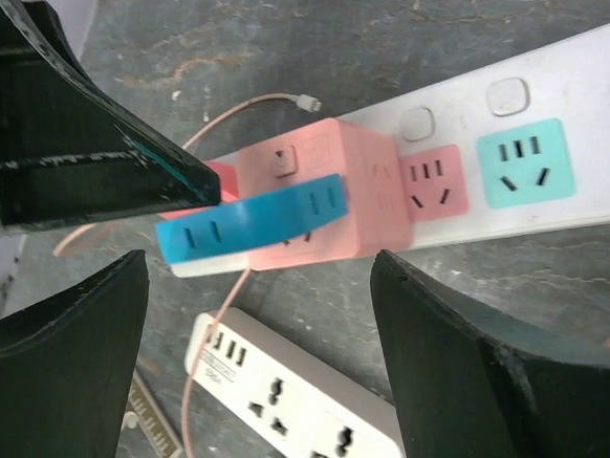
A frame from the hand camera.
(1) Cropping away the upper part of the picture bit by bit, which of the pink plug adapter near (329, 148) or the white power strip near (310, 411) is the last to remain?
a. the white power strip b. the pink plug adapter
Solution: a.
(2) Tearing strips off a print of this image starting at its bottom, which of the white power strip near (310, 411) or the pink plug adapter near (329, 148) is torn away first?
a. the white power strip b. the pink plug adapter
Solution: a.
